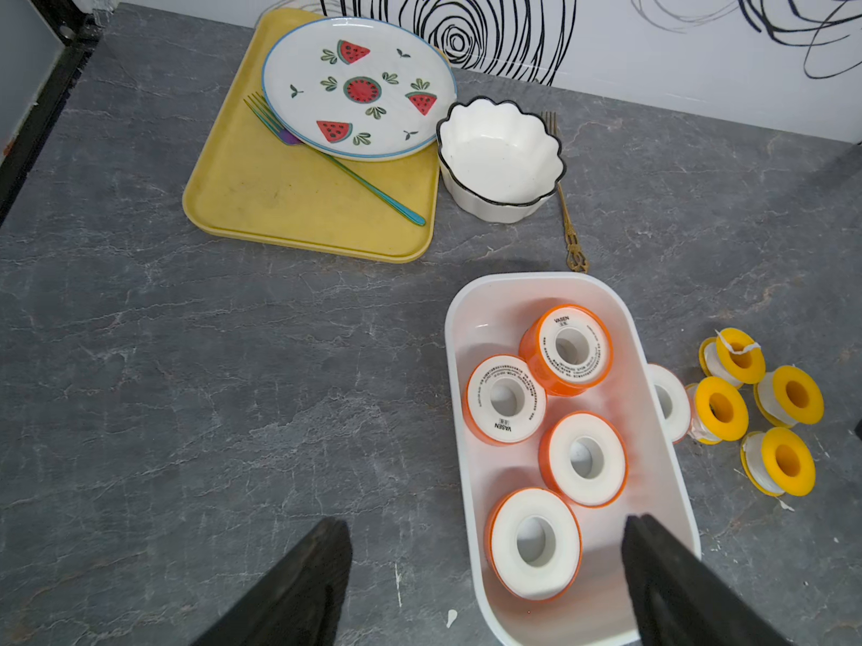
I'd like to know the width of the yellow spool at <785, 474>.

Approx. 6.4 cm.

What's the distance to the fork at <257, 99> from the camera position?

Approx. 38.4 cm.

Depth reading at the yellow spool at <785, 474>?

Approx. 35.0 cm.

